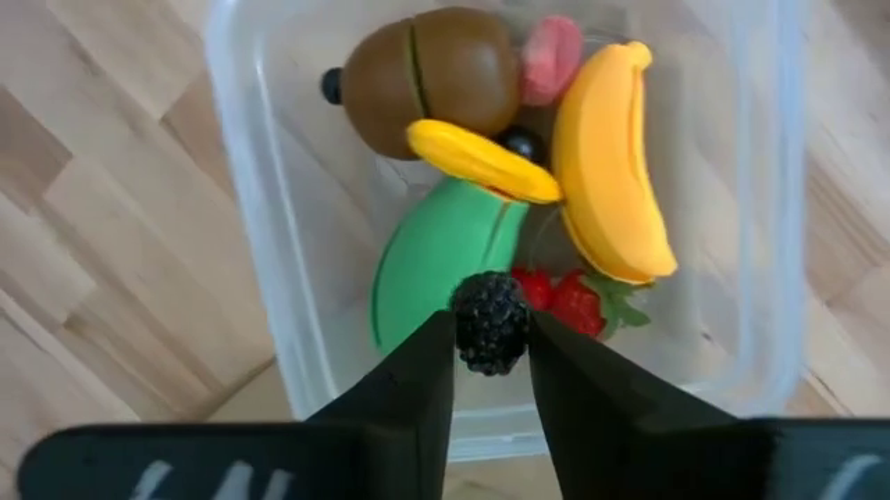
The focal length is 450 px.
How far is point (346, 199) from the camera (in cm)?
22.0
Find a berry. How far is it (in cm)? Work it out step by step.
Pixel: (490, 307)
Edges: (482, 272), (500, 373)
Size in the image = √((500 - 482)² + (373 - 272)²) = 103 px
True size ≈ 2.4 cm
Depth = focal length · true size / size in the image = 450 · 2.4 / 103 = 10.5 cm
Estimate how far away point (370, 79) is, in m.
0.16
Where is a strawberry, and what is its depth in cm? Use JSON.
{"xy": [591, 307], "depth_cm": 19.6}
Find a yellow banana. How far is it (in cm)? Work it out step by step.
Pixel: (613, 220)
Edges: (595, 55), (622, 281)
Size in the image = √((622 - 595)² + (281 - 55)²) = 228 px
True size ≈ 8.9 cm
Depth = focal length · true size / size in the image = 450 · 8.9 / 228 = 17.6 cm
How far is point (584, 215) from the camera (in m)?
0.18
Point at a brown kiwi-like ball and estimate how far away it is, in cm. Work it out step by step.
Pixel: (381, 102)
Edges: (373, 33), (389, 156)
Size in the image = √((389 - 373)² + (156 - 33)²) = 124 px
True size ≈ 4.3 cm
Depth = focal length · true size / size in the image = 450 · 4.3 / 124 = 15.6 cm
